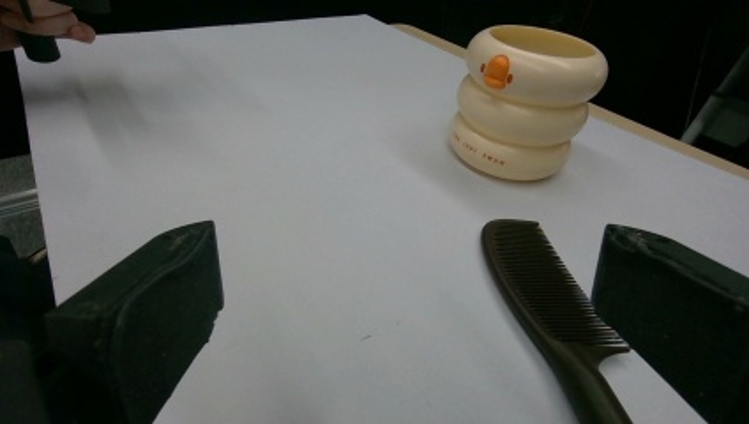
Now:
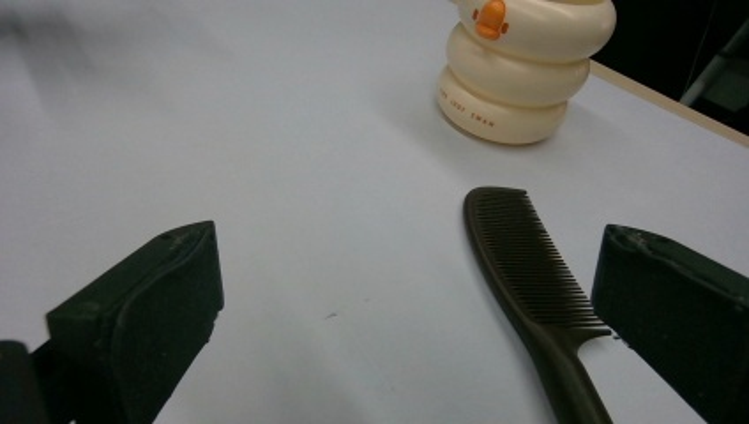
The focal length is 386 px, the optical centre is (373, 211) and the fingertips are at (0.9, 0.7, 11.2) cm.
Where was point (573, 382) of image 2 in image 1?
[596, 393]
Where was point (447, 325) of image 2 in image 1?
[474, 345]
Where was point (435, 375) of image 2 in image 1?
[466, 390]
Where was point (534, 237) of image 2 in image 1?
[549, 264]
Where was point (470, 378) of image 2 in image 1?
[499, 393]
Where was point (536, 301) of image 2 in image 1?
[556, 321]
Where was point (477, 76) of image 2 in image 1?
[487, 121]
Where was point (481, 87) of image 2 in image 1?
[490, 130]
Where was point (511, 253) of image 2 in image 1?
[529, 278]
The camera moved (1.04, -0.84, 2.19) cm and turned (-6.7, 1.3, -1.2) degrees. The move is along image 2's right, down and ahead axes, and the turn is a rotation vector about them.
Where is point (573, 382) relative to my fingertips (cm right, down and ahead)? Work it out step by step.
Match in image 1: (596, 393)
Lens distortion: small
Corrected for the turn = (596, 393) rotated by (6.7, -1.3, 1.2) degrees = (571, 343)
Shift in y = 343 - 382 = -39 px
Pixels from centre = 343 - 211 = 132 px
Depth = (focal length * move down - pixels from centre * move ahead) / shift = (386 * (-0.84) - 132 * 2.19) / (-39) = (-324.24 - 289.08) / (-39) = -613.32 / (-39) = 15.7 cm
Right of the camera ~ 8.2 cm
Down from the camera ~ 7.1 cm
Offset = (right, down, depth) - fingertips = (8.2, 7.1, 15.7) - (0.9, 0.7, 11.2) = (7.3, 6.4, 4.5) cm
Would the fingertips close on that exact spot? no
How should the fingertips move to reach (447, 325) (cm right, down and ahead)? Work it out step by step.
Match in image 1: (474, 345)
Lens distortion: small
Corrected for the turn = (474, 345) rotated by (6.7, -1.3, 1.2) degrees = (459, 297)
Shift in y = 297 - 325 = -28 px
Pixels from centre = 297 - 211 = 86 px
Depth = (focal length * move down - pixels from centre * move ahead) / shift = (386 * (-0.84) - 86 * 2.19) / (-28) = (-324.24 - 188.34) / (-28) = -512.58 / (-28) = 18.3 cm
Right of the camera = (x - centre x) * depth / focal length = (447 - 373) * 18.3 / 386 = 3.5 cm
Down from the camera = (y - centre y) * depth / focal length = (325 - 211) * 18.3 / 386 = 5.4 cm
Offset = (right, down, depth) - fingertips = (3.5, 5.4, 18.3) - (0.9, 0.7, 11.2) = (2.6, 4.7, 7.1) cm
Would the fingertips close on that exact spot? no
